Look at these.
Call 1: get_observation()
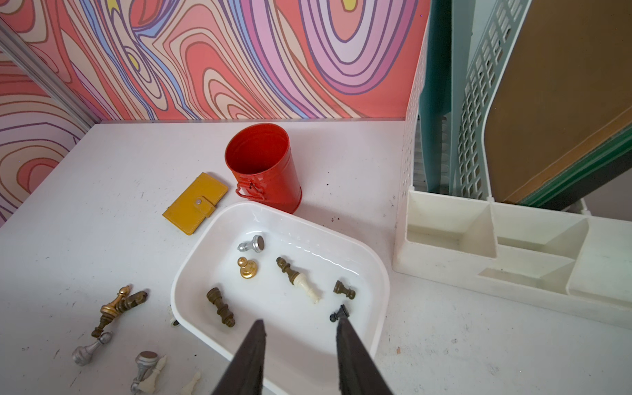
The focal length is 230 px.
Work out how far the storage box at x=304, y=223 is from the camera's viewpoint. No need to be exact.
Approx. 310 mm.
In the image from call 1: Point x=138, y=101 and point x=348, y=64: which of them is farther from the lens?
Point x=138, y=101.
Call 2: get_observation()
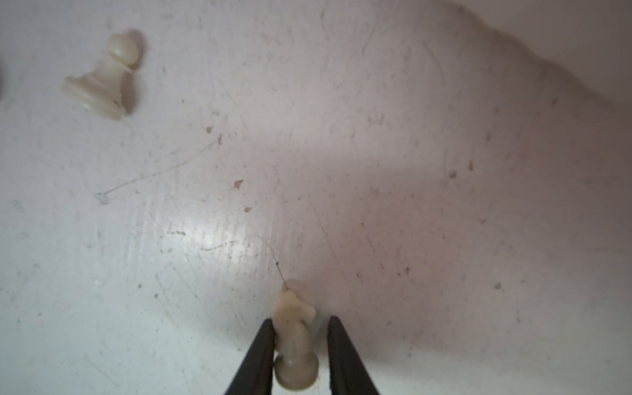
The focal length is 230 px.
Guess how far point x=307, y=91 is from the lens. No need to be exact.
Approx. 79 mm.
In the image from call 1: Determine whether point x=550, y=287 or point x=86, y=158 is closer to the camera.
Point x=550, y=287.
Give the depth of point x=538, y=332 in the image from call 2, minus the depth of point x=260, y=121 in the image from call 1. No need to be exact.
-464 mm.
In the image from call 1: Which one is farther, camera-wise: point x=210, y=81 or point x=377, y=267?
Point x=210, y=81.
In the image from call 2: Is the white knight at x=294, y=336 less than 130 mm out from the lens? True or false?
True.
